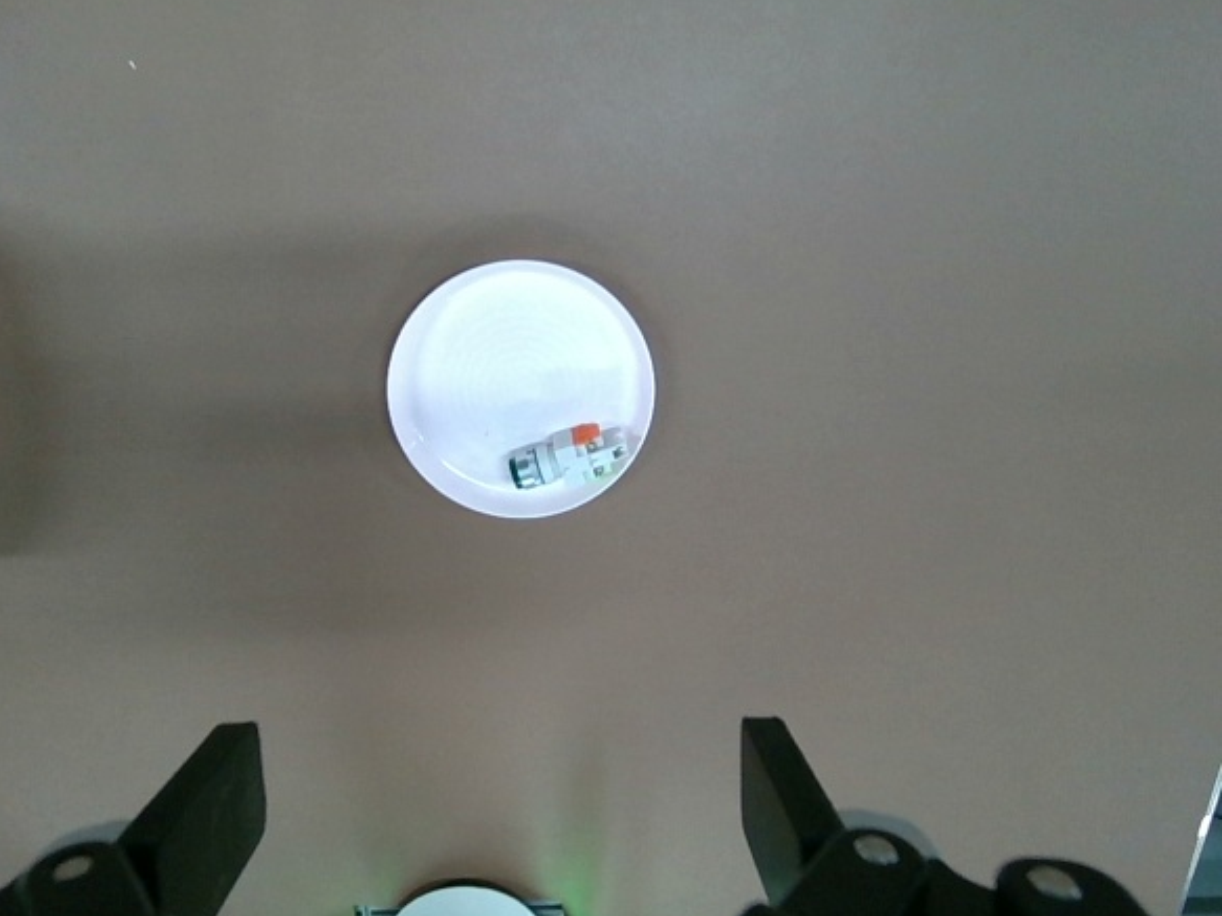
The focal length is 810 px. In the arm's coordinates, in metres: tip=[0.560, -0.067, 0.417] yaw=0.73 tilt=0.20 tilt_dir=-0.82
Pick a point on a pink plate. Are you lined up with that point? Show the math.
Pink plate: at (489, 386)
Where the gripper would land: (531, 336)
Gap right in the image ≈ -0.030 m
Gap up in the image ≈ -0.036 m
Image right, in the arm's axes = (cos(yaw), sin(yaw)) = (cos(0.73), sin(0.73)) = (0.745, 0.667)
Image up, in the arm's axes = (-sin(yaw), cos(yaw)) = (-0.667, 0.745)
Move = gap right * image right + gap up * image up = -0.030 * (0.745, 0.667) + (-0.036) * (-0.667, 0.745) = (0.002, -0.047) m
New position = tip + move = (0.560, -0.067) + (0.002, -0.047) = (0.562, -0.114) m
Distance to move = sqrt(0.002^2 + (-0.047)^2) = 0.047 m
Lined up (within 0.02 m)? 0.047 >= 0.02, so no
